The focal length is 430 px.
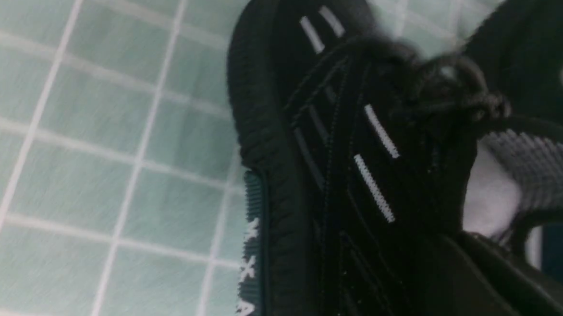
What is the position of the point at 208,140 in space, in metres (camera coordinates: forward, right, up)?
(0.238, -0.040, 0.010)

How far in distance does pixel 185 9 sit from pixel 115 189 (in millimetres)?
110

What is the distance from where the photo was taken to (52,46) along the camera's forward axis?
21.4 centimetres

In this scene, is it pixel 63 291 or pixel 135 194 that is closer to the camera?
pixel 63 291

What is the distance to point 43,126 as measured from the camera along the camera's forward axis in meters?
0.205

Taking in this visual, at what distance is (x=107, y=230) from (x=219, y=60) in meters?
0.112

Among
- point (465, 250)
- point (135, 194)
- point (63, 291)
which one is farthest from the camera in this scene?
point (135, 194)

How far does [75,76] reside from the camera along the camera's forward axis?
21.6 cm

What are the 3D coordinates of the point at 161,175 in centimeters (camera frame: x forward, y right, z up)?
(22.3, -6.2, -0.9)

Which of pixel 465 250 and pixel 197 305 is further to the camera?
pixel 197 305

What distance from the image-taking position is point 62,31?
0.715 feet

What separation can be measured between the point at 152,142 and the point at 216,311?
3.64 inches

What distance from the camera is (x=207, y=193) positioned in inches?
9.10

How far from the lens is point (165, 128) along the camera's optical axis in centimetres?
22.9

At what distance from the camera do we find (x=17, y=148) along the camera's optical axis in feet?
0.650

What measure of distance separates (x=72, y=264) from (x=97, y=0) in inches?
5.31

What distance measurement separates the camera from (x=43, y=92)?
208mm

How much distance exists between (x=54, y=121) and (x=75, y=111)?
0.034 ft

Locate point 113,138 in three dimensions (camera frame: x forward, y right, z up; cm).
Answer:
(21.7, -8.4, 1.0)

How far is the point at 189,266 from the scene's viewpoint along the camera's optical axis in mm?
219

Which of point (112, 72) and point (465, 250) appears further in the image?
point (112, 72)

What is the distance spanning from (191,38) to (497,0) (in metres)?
0.280

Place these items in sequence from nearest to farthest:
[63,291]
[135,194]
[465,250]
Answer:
[465,250] < [63,291] < [135,194]
